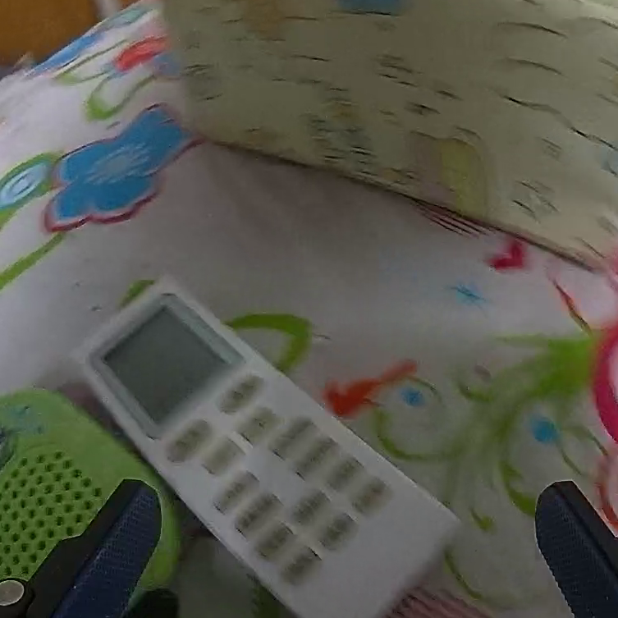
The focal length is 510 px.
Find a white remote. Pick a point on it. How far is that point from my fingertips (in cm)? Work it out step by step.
Where the fingertips would meet: at (351, 487), depth ≈ 12.9 cm
White remote: at (262, 460), depth ≈ 12.5 cm
Ahead = object depth − fingertip depth = 12.5 − 12.9 = -0.4 cm
Right of the fingertips ≈ -2.3 cm
Down from the fingertips ≈ -0.8 cm
Total distance = √(ahead² + right² + down²) = √((-0.4)² + (-2.3)² + (-0.8)²) = 2.5 cm
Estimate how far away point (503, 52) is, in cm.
12.3
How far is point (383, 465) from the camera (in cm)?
12.3
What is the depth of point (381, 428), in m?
0.148
